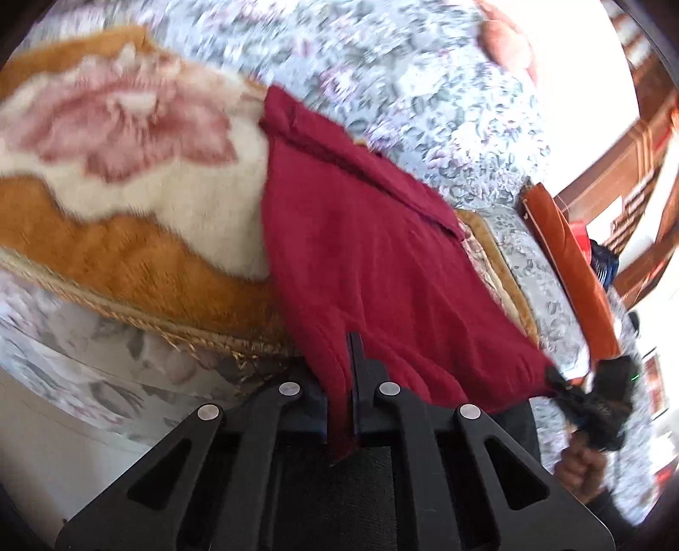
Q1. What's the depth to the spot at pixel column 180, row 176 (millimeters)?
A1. ~155 millimeters

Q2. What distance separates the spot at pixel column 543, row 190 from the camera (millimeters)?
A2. ~599 millimeters

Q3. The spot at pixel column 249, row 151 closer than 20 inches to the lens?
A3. Yes

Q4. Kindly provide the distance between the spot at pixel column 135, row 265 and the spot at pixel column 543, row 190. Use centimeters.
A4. ~94.3 centimeters

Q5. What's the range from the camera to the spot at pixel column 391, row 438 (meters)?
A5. ~0.063 meters

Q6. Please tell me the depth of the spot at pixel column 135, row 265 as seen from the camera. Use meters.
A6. ~0.115 meters

